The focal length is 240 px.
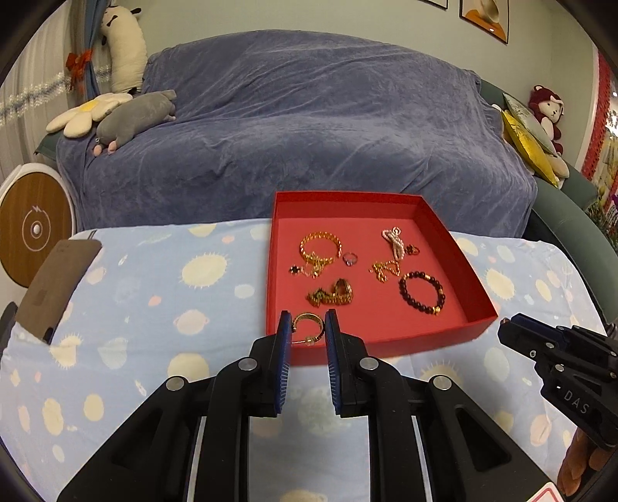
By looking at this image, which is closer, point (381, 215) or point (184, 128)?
point (381, 215)

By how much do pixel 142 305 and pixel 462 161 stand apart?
1.023 meters

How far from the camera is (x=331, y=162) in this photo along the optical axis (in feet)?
2.300

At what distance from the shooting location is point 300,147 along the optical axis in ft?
2.246

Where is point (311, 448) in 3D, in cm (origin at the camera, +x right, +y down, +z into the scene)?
(0.1, 15.9, 15.5)

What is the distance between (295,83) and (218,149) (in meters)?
0.518

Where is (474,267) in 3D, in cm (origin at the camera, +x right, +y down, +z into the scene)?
(26.5, 1.3, 32.2)

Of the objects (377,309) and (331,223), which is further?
(331,223)

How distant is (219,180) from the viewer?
0.709 meters

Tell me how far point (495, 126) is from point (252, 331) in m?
1.599

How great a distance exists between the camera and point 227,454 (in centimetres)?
3.8

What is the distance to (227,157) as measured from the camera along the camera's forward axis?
67.7cm

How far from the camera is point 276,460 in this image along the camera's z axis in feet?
0.475

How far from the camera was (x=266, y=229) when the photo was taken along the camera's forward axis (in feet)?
1.164

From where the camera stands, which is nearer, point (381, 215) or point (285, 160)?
point (381, 215)

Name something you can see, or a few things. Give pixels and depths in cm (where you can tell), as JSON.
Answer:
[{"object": "ring", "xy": [350, 258]}, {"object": "gold chain bracelet", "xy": [320, 247]}, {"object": "dark bead bracelet", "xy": [421, 293]}, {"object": "purple cover", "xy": [309, 128], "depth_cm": 73.9}, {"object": "gold hoop earring", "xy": [306, 321]}, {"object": "red tray", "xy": [479, 324], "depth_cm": 19.4}]

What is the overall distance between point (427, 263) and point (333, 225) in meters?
0.153

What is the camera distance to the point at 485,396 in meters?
0.179
